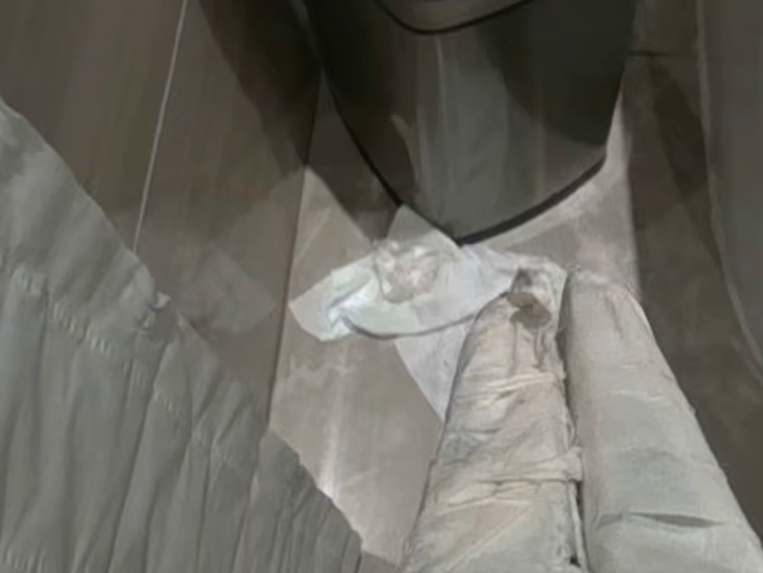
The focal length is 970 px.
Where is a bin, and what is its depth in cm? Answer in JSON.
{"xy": [475, 37], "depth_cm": 53.6}
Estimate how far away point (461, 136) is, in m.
0.648
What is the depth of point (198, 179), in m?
0.575
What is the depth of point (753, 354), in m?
0.760
